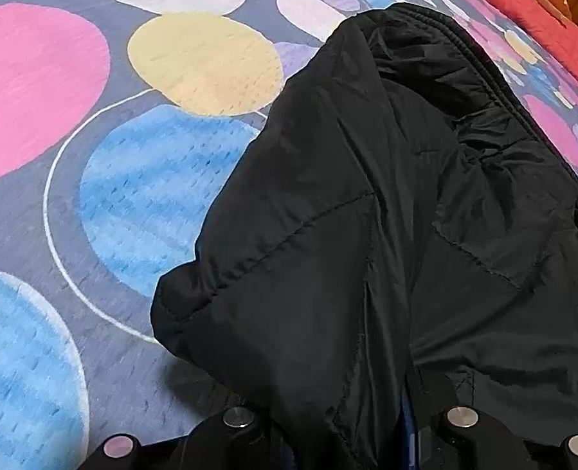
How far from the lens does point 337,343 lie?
9.0cm

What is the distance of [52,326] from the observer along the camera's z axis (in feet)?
0.392

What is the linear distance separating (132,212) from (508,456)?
0.504 feet

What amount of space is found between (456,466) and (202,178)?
0.154m

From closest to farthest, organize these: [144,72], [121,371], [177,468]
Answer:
[177,468] < [121,371] < [144,72]

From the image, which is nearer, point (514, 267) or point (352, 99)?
point (352, 99)

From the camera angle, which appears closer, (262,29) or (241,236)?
(241,236)

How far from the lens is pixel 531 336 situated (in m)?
0.150

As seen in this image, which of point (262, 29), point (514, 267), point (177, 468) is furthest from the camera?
point (262, 29)

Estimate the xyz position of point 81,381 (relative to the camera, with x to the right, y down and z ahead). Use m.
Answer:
(-0.072, 0.048, 0.115)

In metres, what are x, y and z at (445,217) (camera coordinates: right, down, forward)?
(0.074, -0.009, 0.179)

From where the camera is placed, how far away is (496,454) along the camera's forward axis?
0.056m

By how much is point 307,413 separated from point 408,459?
0.080 ft

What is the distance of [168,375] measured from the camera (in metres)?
0.129

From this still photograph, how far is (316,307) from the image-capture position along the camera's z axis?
0.094 m

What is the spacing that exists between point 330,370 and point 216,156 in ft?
0.429

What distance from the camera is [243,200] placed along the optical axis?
0.116m

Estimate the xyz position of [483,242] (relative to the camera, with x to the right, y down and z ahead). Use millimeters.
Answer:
(94, 3, 177)

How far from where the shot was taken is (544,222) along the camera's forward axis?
193 mm

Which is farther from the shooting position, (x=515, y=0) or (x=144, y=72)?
(x=515, y=0)

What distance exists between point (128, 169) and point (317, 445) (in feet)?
0.455

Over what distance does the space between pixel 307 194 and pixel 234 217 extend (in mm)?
22

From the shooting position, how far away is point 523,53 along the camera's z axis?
0.748 metres
